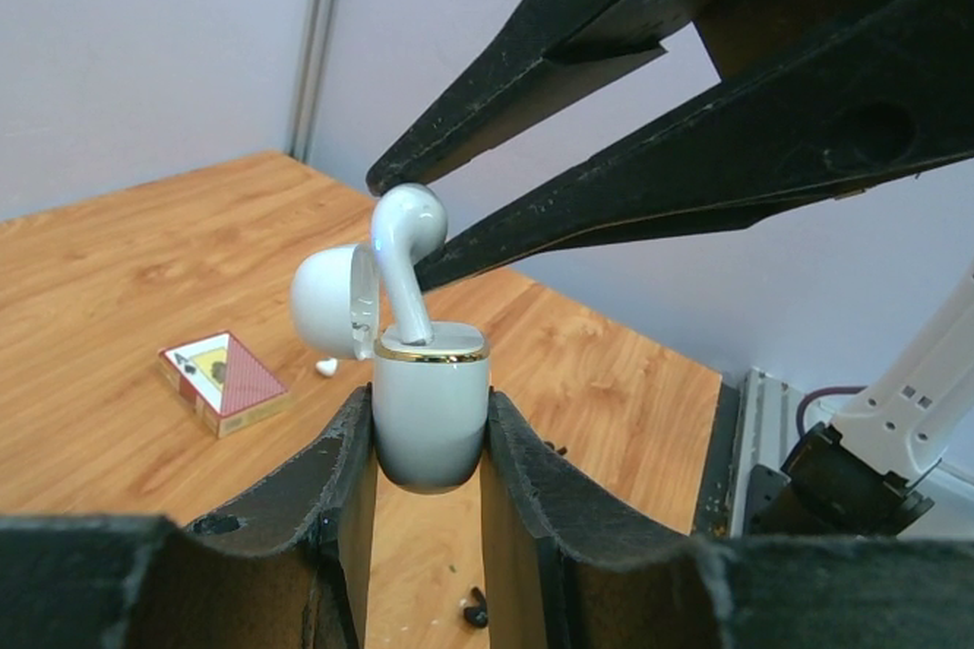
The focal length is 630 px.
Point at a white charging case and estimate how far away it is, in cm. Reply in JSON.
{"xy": [433, 426], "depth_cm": 11.3}
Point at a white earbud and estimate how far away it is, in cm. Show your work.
Position in the image: (405, 252)
Endpoints: (408, 184), (408, 344)
Span in the image = 344 − 184 = 160 px
Actual span ≈ 3.0 cm
Distance from the camera = focal length × actual span ÷ span in the image = 630 × 3.0 ÷ 160 = 11.8 cm
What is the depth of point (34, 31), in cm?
56.9
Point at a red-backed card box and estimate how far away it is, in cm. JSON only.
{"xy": [224, 382], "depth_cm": 50.4}
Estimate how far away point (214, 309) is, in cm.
60.6
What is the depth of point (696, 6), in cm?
10.7
